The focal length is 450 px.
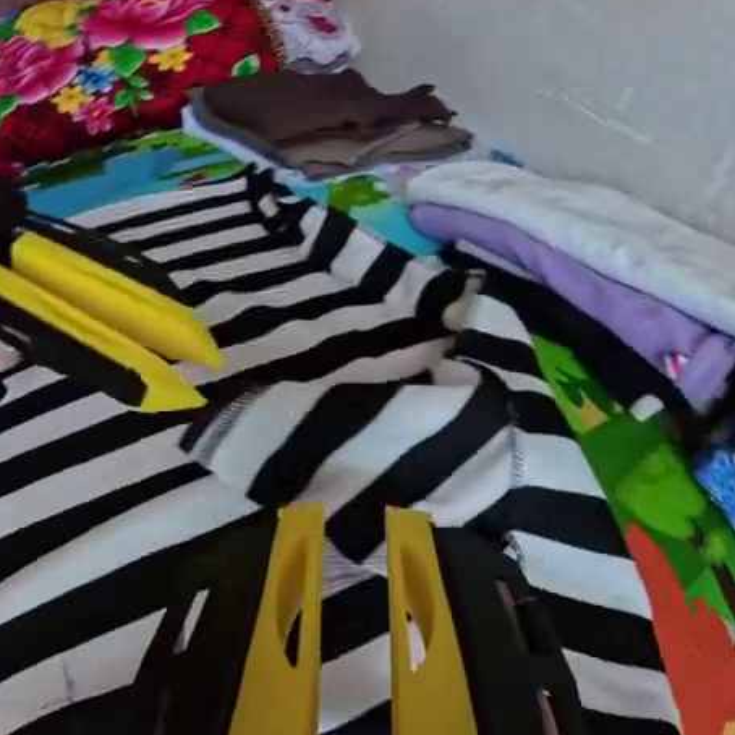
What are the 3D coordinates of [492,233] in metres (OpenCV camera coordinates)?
(0.142, -0.160, 0.528)

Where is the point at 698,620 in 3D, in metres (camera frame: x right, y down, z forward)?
(0.278, 0.182, 0.276)

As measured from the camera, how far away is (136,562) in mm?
259

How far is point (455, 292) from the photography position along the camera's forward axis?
0.474m

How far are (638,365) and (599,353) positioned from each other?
4.2 cm

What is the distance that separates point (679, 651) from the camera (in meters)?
0.254

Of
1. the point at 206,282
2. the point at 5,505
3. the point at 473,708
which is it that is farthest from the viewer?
the point at 206,282

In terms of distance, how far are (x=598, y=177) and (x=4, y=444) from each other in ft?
3.044

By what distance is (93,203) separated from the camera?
2.253 feet

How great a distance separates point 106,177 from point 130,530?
743 mm

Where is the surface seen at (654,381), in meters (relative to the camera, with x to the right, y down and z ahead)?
(0.281, -0.004, 0.408)

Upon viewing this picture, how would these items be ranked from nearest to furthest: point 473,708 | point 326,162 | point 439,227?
point 473,708 → point 439,227 → point 326,162

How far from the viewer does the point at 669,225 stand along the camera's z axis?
0.546 metres

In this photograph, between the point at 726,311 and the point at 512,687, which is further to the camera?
the point at 726,311

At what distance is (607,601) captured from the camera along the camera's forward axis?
0.854ft

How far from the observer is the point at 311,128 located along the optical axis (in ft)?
2.271

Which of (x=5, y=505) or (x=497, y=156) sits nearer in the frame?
(x=5, y=505)

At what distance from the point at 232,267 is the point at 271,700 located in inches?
20.61

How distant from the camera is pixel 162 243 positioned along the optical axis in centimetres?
56.9

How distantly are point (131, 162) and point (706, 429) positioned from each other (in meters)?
0.991

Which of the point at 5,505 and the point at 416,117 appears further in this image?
the point at 416,117

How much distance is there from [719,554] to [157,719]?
468 mm

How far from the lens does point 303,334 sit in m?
0.447
